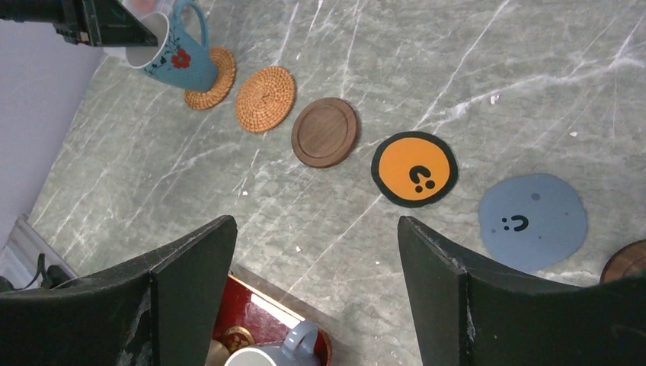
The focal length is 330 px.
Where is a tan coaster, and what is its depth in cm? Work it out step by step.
Location: (267, 91)
Edges: (240, 124), (289, 75)
Apparent size = sqrt((289 - 240)^2 + (124 - 75)^2) = 69 px
Real size ≈ 9.8 cm
Depth = focal length * real size / apparent size = 330 * 9.8 / 69 = 46.9 cm
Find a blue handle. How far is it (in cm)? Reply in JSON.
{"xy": [302, 337], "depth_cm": 29.5}
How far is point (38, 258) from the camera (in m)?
0.591
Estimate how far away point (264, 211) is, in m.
0.425
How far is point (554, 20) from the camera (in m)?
0.323
